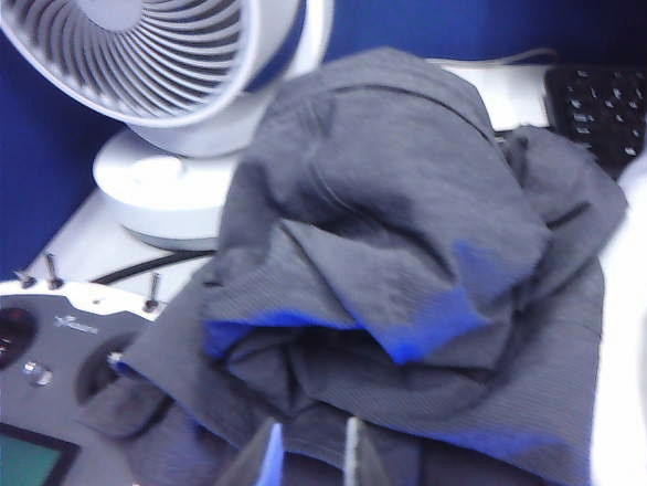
(1) Can you confirm the jaws are lined up with the clothes near [409, 276] to within 20 mm? True or false?
Solution: False.
(2) Is the clothes near [409, 276] still farther away than 40 mm along the line the tool tip is pointing? True or false?
Solution: True.
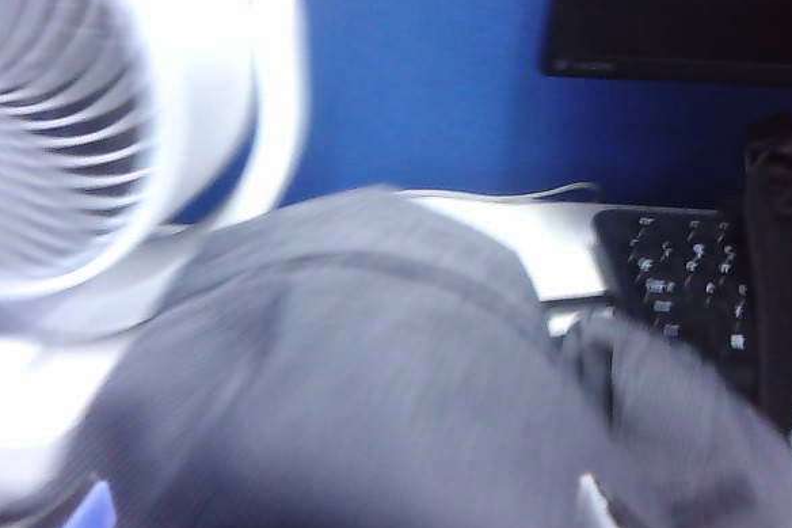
(3) Can you confirm the jaws are lined up with the gray clothes near [350, 383] to within 40 mm? True or false?
Solution: True.
(4) Is the keyboard near [682, 280] still farther away than 530 mm along the line the tool tip is pointing? True or false?
Solution: False.
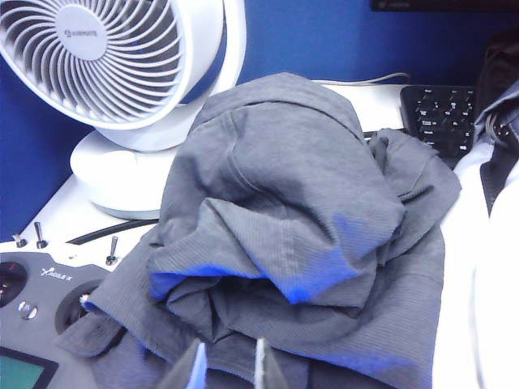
(5) Is the backpack near [486, 267] still farther away than 240 mm along the line the tool tip is pointing? True or false?
Solution: False.
